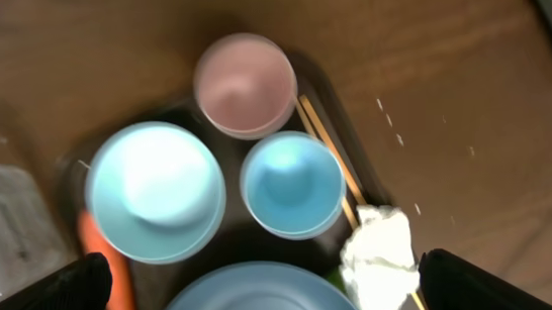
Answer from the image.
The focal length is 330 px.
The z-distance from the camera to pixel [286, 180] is 0.291 metres.
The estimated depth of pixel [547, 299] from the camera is 0.330 metres.
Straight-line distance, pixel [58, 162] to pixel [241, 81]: 0.223 metres.
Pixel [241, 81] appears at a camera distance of 0.263 metres.
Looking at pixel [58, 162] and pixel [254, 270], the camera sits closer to pixel [254, 270].
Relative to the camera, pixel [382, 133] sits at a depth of 0.338 metres.
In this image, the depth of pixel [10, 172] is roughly 0.306 metres.
